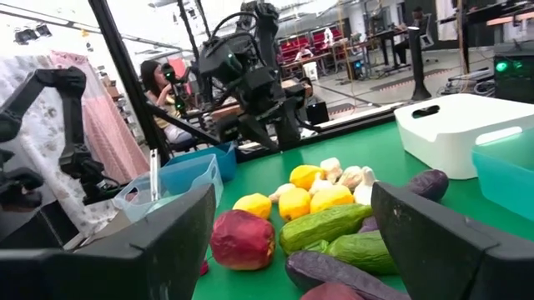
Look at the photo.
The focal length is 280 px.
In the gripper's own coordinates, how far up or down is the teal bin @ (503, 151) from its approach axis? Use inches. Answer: Down by 3.1 in.
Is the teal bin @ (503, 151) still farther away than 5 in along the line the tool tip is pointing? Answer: Yes.
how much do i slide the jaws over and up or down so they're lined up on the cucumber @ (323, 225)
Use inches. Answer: Right by 2.2 in / down by 6.0 in.
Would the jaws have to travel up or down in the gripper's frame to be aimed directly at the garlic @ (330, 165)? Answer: Down.
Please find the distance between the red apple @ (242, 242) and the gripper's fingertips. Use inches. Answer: 10.0 in.
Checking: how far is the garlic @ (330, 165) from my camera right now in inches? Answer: 20.5 in.
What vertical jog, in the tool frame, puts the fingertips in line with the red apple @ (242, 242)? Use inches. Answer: Down by 6.7 in.
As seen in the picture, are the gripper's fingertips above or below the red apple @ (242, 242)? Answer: Above.
